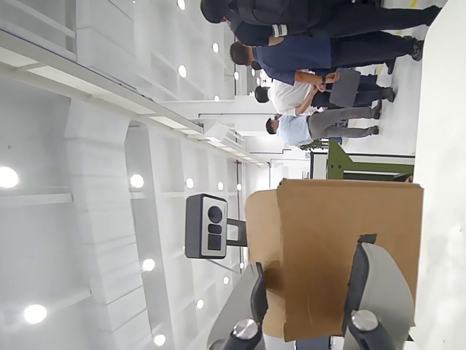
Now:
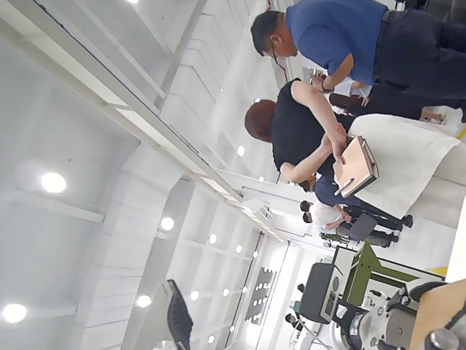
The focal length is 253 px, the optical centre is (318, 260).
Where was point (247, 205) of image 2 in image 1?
[211, 134]
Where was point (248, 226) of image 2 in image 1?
[221, 158]
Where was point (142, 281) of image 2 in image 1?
[139, 247]
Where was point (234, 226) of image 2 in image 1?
[207, 162]
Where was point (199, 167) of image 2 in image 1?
[143, 106]
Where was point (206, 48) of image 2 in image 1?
out of view
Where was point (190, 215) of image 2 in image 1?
[156, 164]
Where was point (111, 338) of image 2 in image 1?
[135, 305]
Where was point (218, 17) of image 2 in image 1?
out of view
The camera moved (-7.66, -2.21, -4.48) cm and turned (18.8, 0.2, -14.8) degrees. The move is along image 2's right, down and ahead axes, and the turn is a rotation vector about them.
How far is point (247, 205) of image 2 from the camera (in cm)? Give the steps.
Match in image 1: (211, 134)
Lens distortion: small
Without the rotation = (211, 134) rotated by (-18.8, -0.2, 14.8) degrees = (244, 205)
Shift in x = 244 - 247 = -3 px, too small to triangulate
Depth by eye ~ 543.9 cm
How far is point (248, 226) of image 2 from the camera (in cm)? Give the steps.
Match in image 1: (221, 158)
Lens distortion: small
Without the rotation = (221, 158) rotated by (-18.8, -0.2, 14.8) degrees = (245, 226)
Shift in x = 245 - 248 = -3 px, too small to triangulate
Depth by eye ~ 662.2 cm
